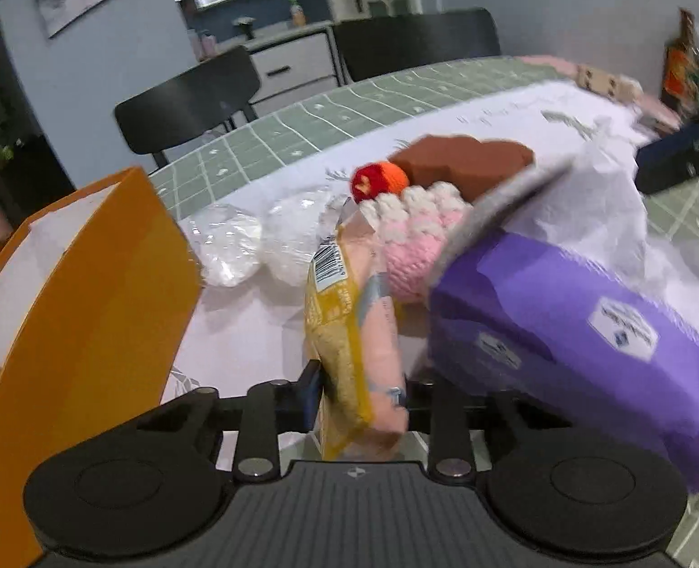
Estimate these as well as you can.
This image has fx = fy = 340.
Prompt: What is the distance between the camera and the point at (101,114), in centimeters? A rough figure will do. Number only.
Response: 120

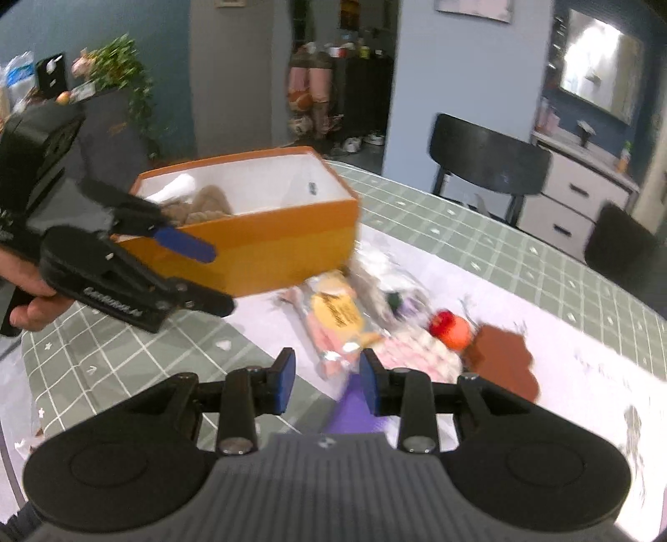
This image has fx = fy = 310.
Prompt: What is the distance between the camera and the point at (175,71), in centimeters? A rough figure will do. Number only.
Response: 154

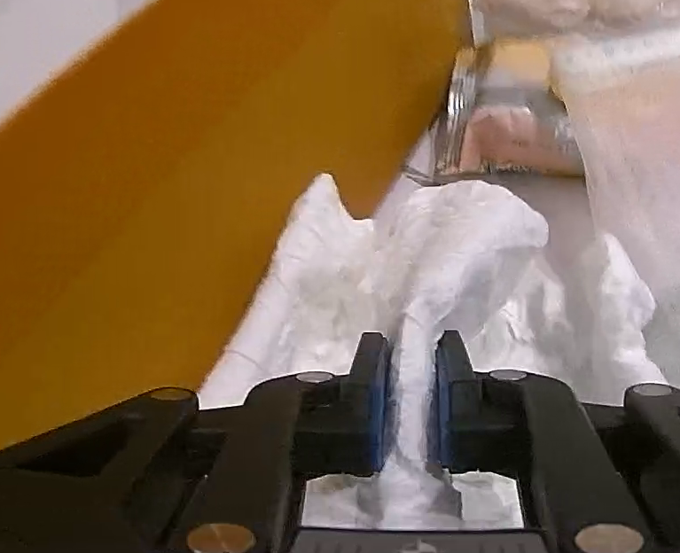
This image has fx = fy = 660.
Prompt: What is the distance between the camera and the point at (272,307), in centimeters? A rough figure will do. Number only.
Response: 18

